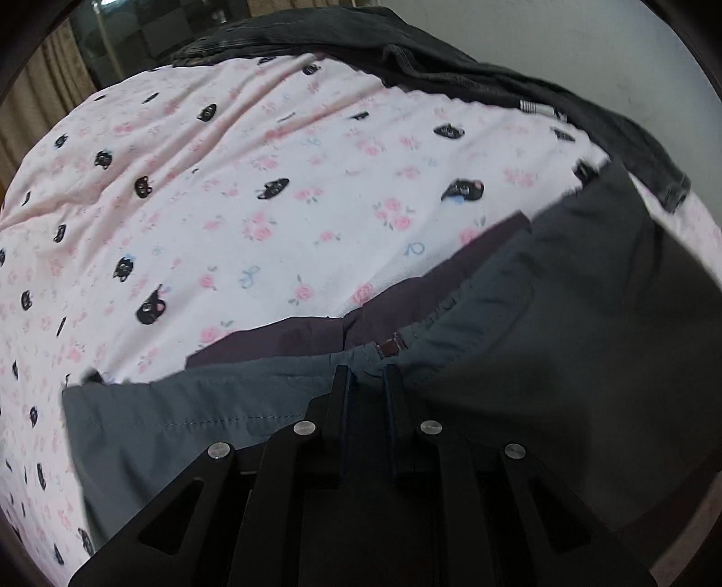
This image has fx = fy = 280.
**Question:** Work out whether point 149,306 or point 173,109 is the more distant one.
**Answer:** Point 173,109.

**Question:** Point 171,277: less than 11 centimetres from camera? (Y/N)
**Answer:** N.

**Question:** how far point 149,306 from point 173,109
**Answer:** 34.1 centimetres.

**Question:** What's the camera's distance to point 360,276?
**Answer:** 14.6 centimetres.

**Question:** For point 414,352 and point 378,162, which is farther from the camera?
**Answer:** Point 378,162.

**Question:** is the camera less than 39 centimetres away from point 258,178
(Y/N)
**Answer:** Y.

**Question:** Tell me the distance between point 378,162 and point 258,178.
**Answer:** 11.1 centimetres.

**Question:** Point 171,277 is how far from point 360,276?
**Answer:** 14.4 centimetres.

